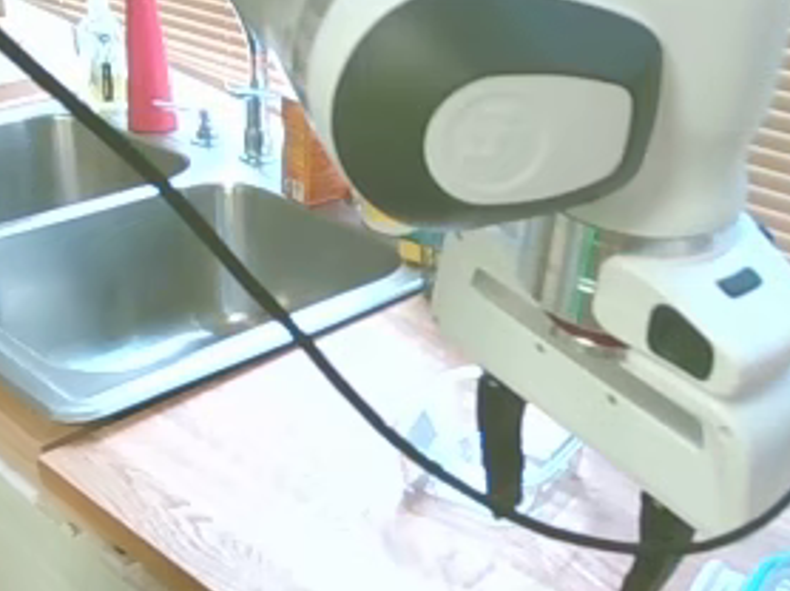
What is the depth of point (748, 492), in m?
0.436
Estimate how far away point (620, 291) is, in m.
0.422
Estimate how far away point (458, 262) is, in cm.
52.8
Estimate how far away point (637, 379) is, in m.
0.464
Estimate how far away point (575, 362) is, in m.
0.488
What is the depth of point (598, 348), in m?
0.461
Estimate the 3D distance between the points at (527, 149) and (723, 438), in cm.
14.3
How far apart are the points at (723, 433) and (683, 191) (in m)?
0.093
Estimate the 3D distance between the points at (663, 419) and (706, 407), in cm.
3.8
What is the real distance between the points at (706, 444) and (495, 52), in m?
0.187
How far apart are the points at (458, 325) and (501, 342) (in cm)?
3.1
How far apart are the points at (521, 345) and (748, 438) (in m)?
0.129
